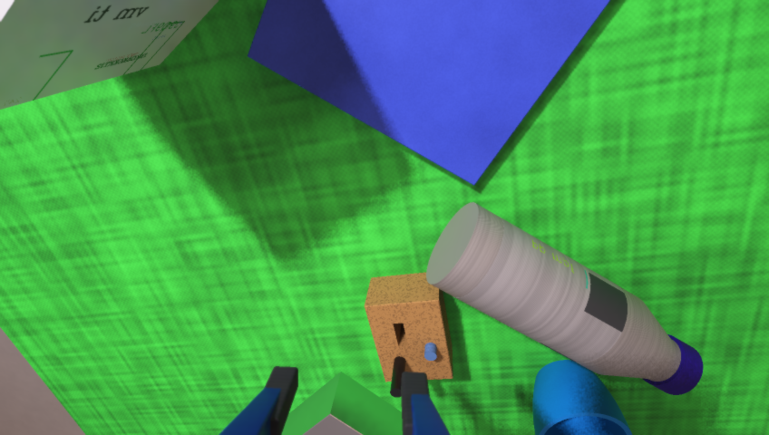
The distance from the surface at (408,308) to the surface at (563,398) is 10.7 cm.
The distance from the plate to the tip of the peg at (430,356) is 0.7 cm.
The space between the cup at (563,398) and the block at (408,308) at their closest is 5.5 cm.
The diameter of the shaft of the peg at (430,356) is 0.7 cm.
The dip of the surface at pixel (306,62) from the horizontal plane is 0 degrees.
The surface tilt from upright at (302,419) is 0 degrees.
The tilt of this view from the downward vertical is 29 degrees.
